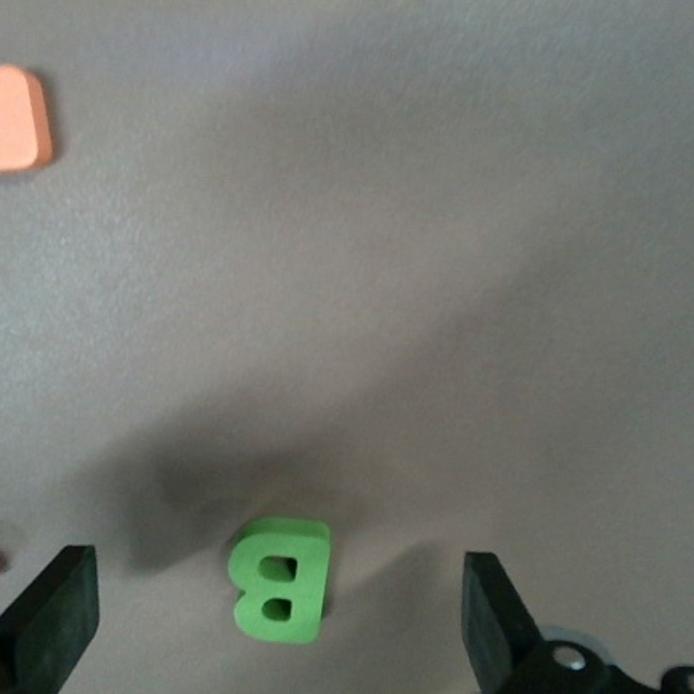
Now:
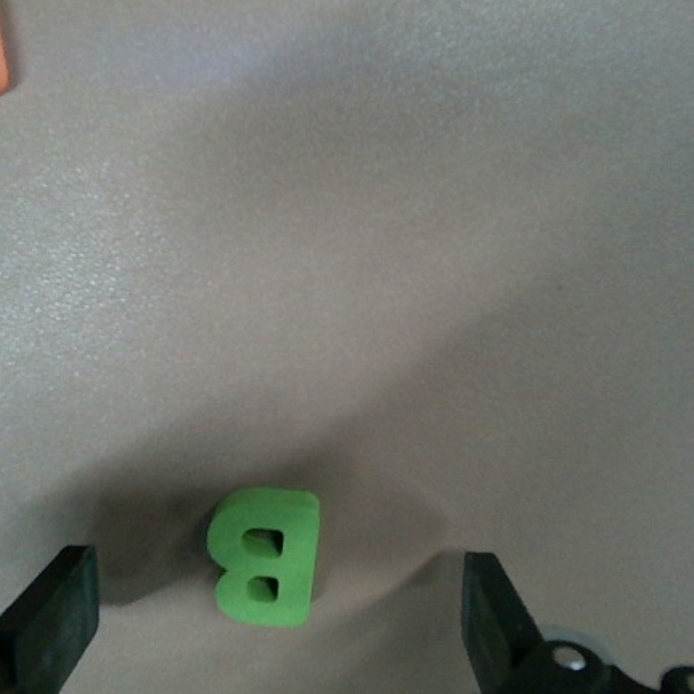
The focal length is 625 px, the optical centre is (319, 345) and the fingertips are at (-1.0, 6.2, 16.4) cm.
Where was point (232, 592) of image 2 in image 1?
[249, 612]
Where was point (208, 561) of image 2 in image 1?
[228, 582]
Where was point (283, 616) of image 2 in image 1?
[296, 633]
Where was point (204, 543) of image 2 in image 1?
[226, 567]
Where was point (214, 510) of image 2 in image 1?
[234, 538]
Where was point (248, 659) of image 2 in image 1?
[263, 670]
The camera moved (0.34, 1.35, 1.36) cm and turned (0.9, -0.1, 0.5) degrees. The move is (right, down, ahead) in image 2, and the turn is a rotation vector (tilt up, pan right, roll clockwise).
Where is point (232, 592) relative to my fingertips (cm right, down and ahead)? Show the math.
Same point in image 1: (249, 612)
Lens distortion: small
Without the rotation = (249, 612) rotated by (-0.9, 0.1, -0.5) degrees = (252, 624)
Parallax in y = 624 - 592 = 32 px
Pixels from centre = 624 - 345 = 279 px
Depth = (focal length × move down - pixels from centre × move ahead) / parallax = (625 × 1.35 - 279 × 1.36) / 32 = (843.75 - 379.44) / 32 = 464.31 / 32 = 14.5 cm
Right of the camera = (x - centre x) × depth / focal length = (232 - 319) × 14.5 / 625 = -2.0 cm
Down from the camera = (y - centre y) × depth / focal length = (592 - 345) × 14.5 / 625 = 5.7 cm
From the fingertips = (right, down, depth) - fingertips = (-2.0, 5.7, 14.5) - (-1.0, 6.2, 16.4) = (-1.0, -0.5, -1.9) cm
If I closed now, would that point be between the fingertips? yes
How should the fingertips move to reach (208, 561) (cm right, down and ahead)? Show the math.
Same point in image 1: (228, 582)
Lens distortion: small
Without the rotation = (228, 582) rotated by (-0.9, 0.1, -0.5) degrees = (231, 594)
Parallax in y = 594 - 561 = 33 px
Pixels from centre = 594 - 345 = 249 px
Depth = (focal length × move down - pixels from centre × move ahead) / parallax = (625 × 1.35 - 249 × 1.36) / 33 = (843.75 - 338.64) / 33 = 505.11 / 33 = 15.3 cm
Right of the camera = (x - centre x) × depth / focal length = (208 - 319) × 15.3 / 625 = -2.7 cm
Down from the camera = (y - centre y) × depth / focal length = (561 - 345) × 15.3 / 625 = 5.3 cm
From the fingertips = (right, down, depth) - fingertips = (-2.7, 5.3, 15.3) - (-1.0, 6.2, 16.4) = (-1.7, -0.9, -1.1) cm
If I closed now, would that point be between the fingertips? maybe
